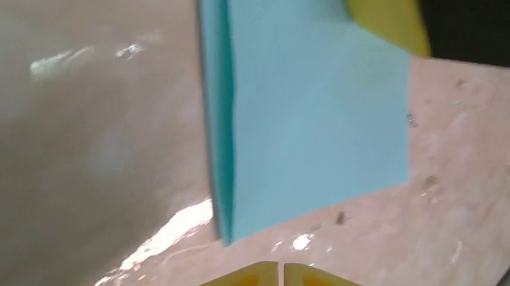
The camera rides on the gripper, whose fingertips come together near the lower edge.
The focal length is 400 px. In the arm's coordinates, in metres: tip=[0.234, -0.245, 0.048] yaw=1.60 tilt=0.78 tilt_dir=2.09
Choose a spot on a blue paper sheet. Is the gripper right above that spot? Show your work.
Blue paper sheet: pixel (306, 92)
Going straight down, the gripper lands at: (205, 238)
Offset right in the image ≈ 0.040 m
Offset up in the image ≈ 0.045 m
Image right, in the arm's axes = (cos(yaw), sin(yaw)) = (cos(1.60), sin(1.60)) = (-0.029, 1.000)
Image up, in the arm's axes = (-sin(yaw), cos(yaw)) = (-1.000, -0.029)
Move = offset right × image right + offset up × image up = 0.040 × (-0.029, 1.000) + 0.045 × (-1.000, -0.029) = (-0.046, 0.039) m
Goal = tip + move = (0.234, -0.245) + (-0.046, 0.039) = (0.188, -0.206) m
Length of the move = √((-0.046)² + 0.039²) = 0.060 m
Lined up (within 0.02 m)? 0.060 ≥ 0.02, so no
